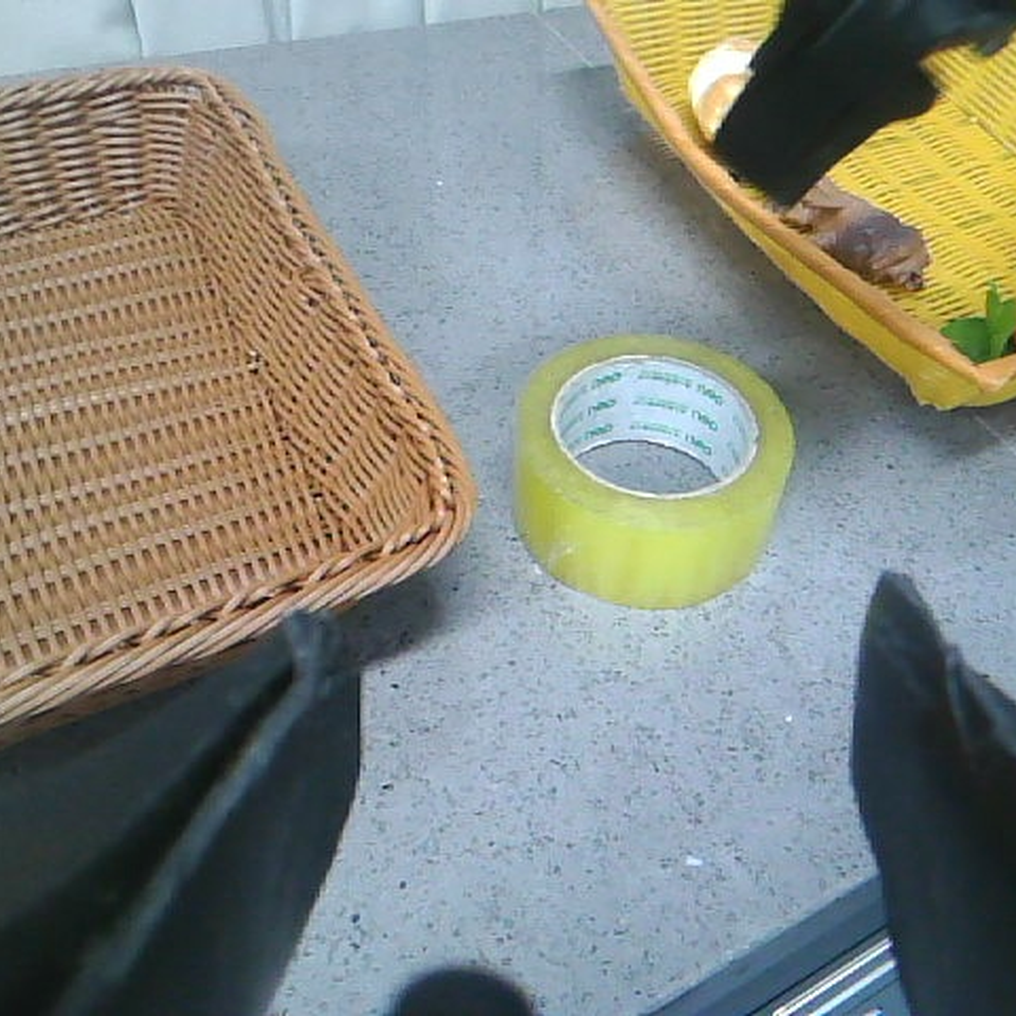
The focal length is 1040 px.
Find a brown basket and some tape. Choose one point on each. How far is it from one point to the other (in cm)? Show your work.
Brown basket: pixel (204, 449), depth ≈ 41.3 cm
Tape: pixel (638, 549), depth ≈ 37.6 cm
Offset in the image plane ≈ 17.6 cm
Depth offset = 41.3 − 37.6 = 3.7 cm
Total distance = √(offset in the image plane² + depth offset²) = √(17.6² + 3.7²) = 18.0 cm
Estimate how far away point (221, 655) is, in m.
0.31
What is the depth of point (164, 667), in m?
0.29
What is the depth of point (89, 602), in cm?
36.2
